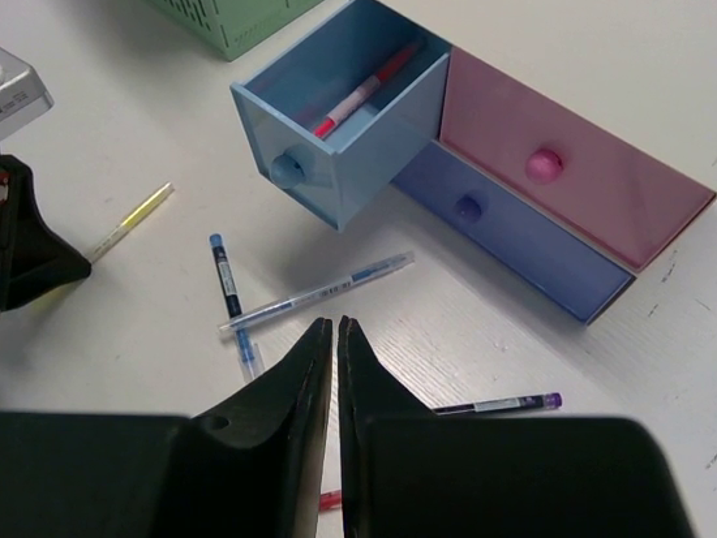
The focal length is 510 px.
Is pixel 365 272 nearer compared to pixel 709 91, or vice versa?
pixel 709 91

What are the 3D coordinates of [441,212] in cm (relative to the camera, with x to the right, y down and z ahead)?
(6.5, -4.4, 40.5)

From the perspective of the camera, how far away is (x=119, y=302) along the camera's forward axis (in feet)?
1.255

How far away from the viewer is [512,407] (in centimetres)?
33.0

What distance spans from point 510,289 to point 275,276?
0.578 feet

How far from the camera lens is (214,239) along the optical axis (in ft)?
1.309

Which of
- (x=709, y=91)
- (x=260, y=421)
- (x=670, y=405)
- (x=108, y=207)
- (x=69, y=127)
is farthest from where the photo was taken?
(x=69, y=127)

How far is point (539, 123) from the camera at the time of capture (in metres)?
0.273

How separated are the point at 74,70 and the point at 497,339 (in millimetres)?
482

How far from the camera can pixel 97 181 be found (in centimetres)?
44.1

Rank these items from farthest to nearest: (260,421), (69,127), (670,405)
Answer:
1. (69,127)
2. (670,405)
3. (260,421)

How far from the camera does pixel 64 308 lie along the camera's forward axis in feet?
1.252

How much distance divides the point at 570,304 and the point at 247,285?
0.235 metres

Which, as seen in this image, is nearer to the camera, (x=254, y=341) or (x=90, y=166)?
(x=254, y=341)

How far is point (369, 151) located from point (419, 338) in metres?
0.147

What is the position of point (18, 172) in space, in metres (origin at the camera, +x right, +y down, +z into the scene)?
(-0.198, -0.056, 0.294)

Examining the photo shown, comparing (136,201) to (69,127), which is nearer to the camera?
(136,201)

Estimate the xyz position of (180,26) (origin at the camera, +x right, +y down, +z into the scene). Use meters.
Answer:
(-0.188, -0.256, 0.538)

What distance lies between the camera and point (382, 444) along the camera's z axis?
0.106ft

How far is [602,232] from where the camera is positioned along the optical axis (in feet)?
0.955

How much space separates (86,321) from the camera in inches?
14.79

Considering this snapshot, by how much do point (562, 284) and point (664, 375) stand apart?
0.093 metres

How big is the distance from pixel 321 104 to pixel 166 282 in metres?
0.178
